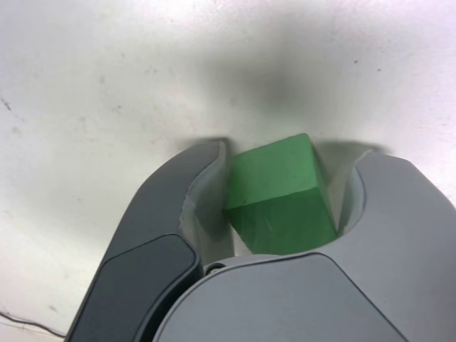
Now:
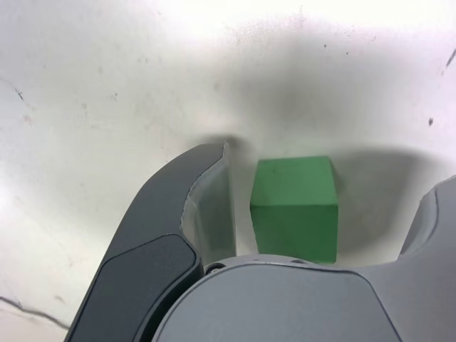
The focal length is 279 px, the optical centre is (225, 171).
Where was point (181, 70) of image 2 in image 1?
[193, 83]
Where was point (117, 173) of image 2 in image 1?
[118, 188]
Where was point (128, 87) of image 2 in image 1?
[133, 100]
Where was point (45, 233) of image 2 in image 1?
[37, 246]
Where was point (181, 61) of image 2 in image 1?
[194, 73]
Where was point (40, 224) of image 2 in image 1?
[32, 238]
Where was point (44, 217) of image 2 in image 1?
[36, 231]
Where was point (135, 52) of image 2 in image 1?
[141, 62]
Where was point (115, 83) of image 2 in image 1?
[118, 95]
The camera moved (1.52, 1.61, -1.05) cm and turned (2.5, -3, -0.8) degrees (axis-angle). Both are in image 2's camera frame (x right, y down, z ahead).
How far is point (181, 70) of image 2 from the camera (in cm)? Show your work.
Same point in image 1: (193, 83)
Lens distortion: small
Without the rotation = (193, 83) rotated by (-2.5, 3, 0.8) degrees = (209, 96)
Disparity in x = 209 - 181 = 28 px
Pixels from centre = 209 - 225 = -16 px
Depth = (focal length * move right - pixels from centre * move ahead) / disparity = (279 * 1.52 - (-16) * (-1.05)) / 28 = (424.08 - 16.8) / 28 = 407.28 / 28 = 14.5 cm
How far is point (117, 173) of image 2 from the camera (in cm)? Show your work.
Same point in image 1: (118, 188)
Lens distortion: small
Without the rotation = (118, 188) rotated by (-2.5, 3, 0.8) degrees = (134, 198)
Disparity in y = 198 - 173 = 25 px
Pixels from centre = 198 - 171 = 27 px
Depth = (focal length * move down - pixels from centre * move ahead) / disparity = (279 * 1.61 - 27 * (-1.05)) / 25 = (449.19 - (-28.35)) / 25 = 477.54 / 25 = 19.1 cm
